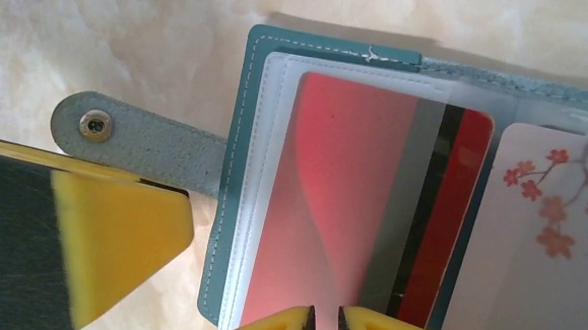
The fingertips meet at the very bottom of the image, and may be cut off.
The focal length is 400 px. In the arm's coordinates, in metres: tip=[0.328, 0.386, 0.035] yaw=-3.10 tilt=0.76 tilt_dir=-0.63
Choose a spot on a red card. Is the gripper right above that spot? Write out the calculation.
Red card: pixel (345, 211)
Where the gripper would land: (374, 301)
Offset right in the image ≈ 0.000 m
Offset up in the image ≈ 0.026 m
Image right, in the arm's axes = (cos(yaw), sin(yaw)) = (cos(-3.10), sin(-3.10)) = (-0.999, -0.042)
Image up, in the arm's axes = (-sin(yaw), cos(yaw)) = (0.042, -0.999)
Move = offset right × image right + offset up × image up = 0.000 × (-0.999, -0.042) + 0.026 × (0.042, -0.999) = (0.001, -0.026) m
Goal = tip + move = (0.328, 0.386) + (0.001, -0.026) = (0.329, 0.360) m
Length of the move = √(0.001² + (-0.026)²) = 0.026 m
Lined up (within 0.02 m)? 0.026 ≥ 0.02, so no
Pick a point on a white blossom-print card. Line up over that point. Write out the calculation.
White blossom-print card: pixel (569, 272)
Where the gripper would land: (374, 301)
Offset right in the image ≈ 0.048 m
Offset up in the image ≈ 0.018 m
Image right, in the arm's axes = (cos(yaw), sin(yaw)) = (cos(-3.10), sin(-3.10)) = (-0.999, -0.042)
Image up, in the arm's axes = (-sin(yaw), cos(yaw)) = (0.042, -0.999)
Move = offset right × image right + offset up × image up = 0.048 × (-0.999, -0.042) + 0.018 × (0.042, -0.999) = (-0.047, -0.020) m
Goal = tip + move = (0.328, 0.386) + (-0.047, -0.020) = (0.281, 0.366) m
Length of the move = √((-0.047)² + (-0.020)²) = 0.051 m
Already lined up (within 0.02 m)? 0.051 ≥ 0.02, so no
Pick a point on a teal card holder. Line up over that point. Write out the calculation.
Teal card holder: pixel (230, 232)
Where the gripper would land: (374, 301)
Offset right in the image ≈ -0.048 m
Offset up in the image ≈ 0.017 m
Image right, in the arm's axes = (cos(yaw), sin(yaw)) = (cos(-3.10), sin(-3.10)) = (-0.999, -0.042)
Image up, in the arm's axes = (-sin(yaw), cos(yaw)) = (0.042, -0.999)
Move = offset right × image right + offset up × image up = -0.048 × (-0.999, -0.042) + 0.017 × (0.042, -0.999) = (0.049, -0.015) m
Goal = tip + move = (0.328, 0.386) + (0.049, -0.015) = (0.377, 0.371) m
Length of the move = √(0.049² + (-0.015)²) = 0.051 m
Already lined up (within 0.02 m)? 0.051 ≥ 0.02, so no
